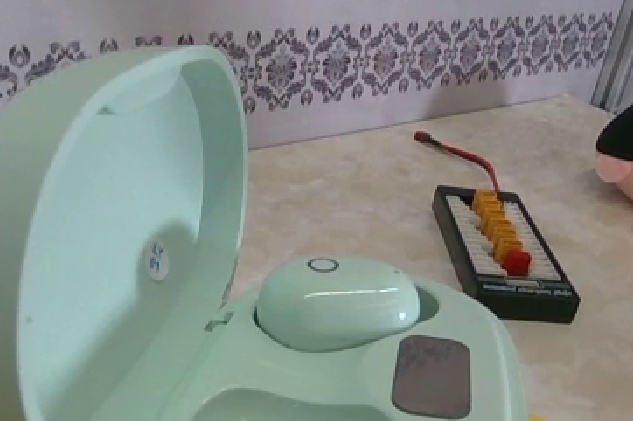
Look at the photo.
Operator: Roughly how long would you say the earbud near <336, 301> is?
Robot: 2.1 cm.
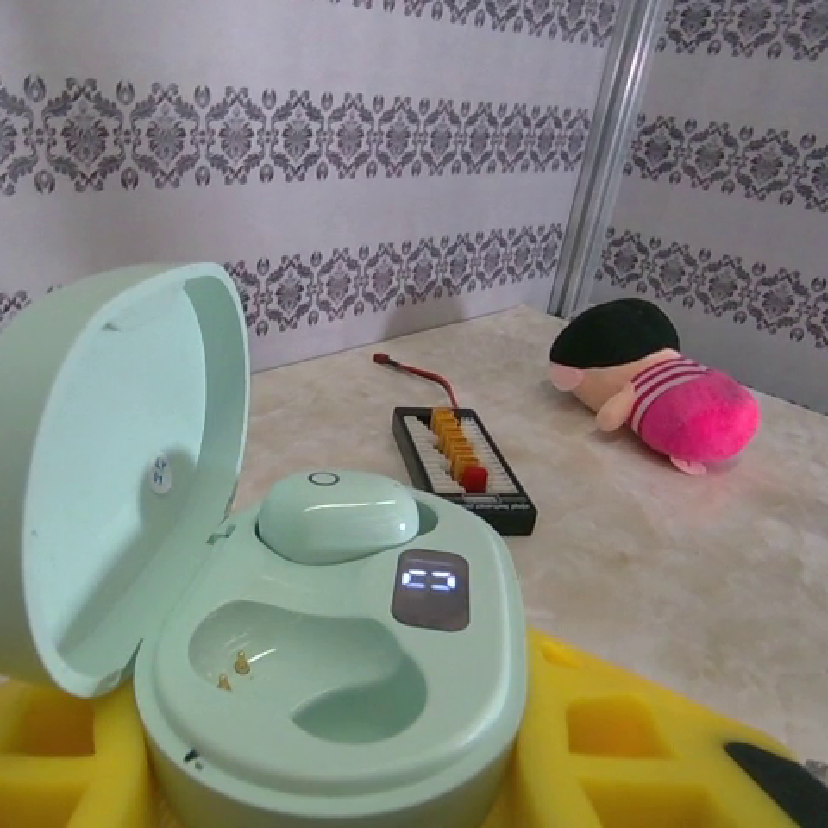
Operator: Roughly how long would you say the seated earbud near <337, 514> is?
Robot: 2.1 cm.
